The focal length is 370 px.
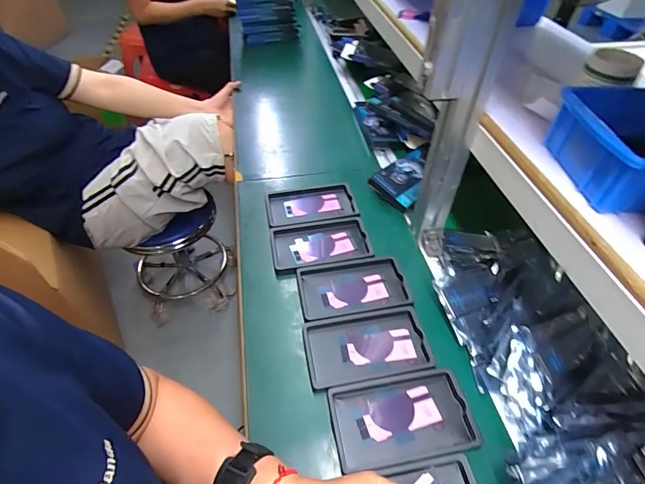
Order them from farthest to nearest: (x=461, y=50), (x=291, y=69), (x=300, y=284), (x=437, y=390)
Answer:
(x=291, y=69) → (x=300, y=284) → (x=437, y=390) → (x=461, y=50)

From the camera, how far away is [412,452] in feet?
1.35

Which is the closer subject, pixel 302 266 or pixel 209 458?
pixel 209 458

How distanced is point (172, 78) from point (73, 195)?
0.88 m

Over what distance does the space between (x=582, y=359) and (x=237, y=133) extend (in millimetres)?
790

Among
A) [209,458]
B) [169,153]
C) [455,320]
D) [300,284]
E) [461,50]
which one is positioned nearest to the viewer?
[209,458]

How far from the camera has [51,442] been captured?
0.728 ft

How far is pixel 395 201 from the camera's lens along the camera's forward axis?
2.223 feet

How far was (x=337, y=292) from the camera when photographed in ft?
1.84

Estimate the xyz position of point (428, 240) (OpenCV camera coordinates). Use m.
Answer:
(0.176, -0.002, 0.620)

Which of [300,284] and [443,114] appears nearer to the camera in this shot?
[443,114]

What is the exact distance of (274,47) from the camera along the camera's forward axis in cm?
120.5

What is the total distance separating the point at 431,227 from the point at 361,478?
15.34 inches

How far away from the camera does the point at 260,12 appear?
3.680 ft

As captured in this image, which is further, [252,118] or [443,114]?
[252,118]

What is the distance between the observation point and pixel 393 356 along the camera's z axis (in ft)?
1.61

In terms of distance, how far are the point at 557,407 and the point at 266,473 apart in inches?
12.39

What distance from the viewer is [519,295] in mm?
495

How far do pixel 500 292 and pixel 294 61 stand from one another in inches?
38.72

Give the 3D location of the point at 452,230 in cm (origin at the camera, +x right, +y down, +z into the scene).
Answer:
(22.7, -2.0, 64.9)

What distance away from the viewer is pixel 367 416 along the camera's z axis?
437mm

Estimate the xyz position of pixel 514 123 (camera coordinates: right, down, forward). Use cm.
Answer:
(24.6, -15.2, 47.7)

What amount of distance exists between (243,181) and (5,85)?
1.639 feet
